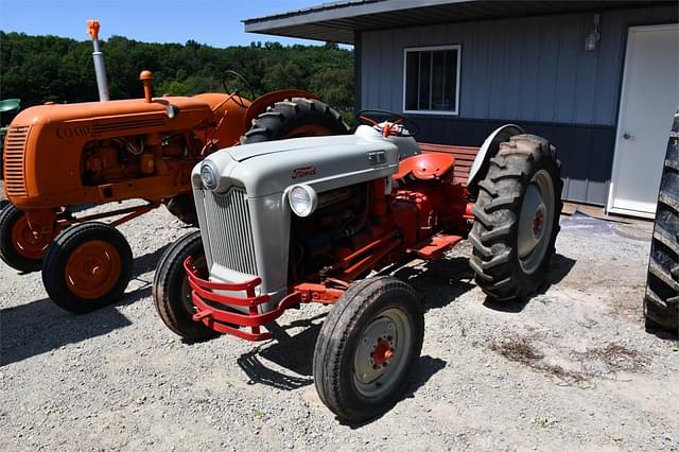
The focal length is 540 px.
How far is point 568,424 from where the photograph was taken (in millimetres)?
2762

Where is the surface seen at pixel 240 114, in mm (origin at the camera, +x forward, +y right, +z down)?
(6367, -1169, -1319)

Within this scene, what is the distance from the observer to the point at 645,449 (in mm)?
2572

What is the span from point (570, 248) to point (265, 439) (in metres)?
4.11

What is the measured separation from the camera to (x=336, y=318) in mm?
2678

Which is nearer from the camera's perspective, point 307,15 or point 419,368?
point 419,368

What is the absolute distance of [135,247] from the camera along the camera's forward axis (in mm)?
6230

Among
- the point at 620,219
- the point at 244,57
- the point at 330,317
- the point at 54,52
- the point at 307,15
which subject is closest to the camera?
the point at 330,317

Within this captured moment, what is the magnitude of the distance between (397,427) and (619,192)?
560 cm

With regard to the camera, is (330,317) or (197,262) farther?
(197,262)

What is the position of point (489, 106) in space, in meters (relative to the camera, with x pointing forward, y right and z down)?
(8.08, 2.24, -1.78)

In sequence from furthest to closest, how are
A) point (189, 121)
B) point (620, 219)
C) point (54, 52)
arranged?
point (54, 52) > point (620, 219) > point (189, 121)

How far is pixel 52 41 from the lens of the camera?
97.8ft

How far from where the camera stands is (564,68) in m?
7.24

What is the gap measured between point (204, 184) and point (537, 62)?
19.7ft

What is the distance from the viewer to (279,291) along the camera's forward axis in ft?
10.1

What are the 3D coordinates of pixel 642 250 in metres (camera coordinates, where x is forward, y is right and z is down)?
(5.54, 3.11, 0.26)

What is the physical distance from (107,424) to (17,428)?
1.65ft

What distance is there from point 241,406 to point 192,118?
3.49 metres

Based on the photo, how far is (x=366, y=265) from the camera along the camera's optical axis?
3738 millimetres

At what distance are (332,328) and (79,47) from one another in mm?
29572

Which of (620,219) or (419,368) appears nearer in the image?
(419,368)

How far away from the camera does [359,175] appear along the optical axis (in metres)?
3.52
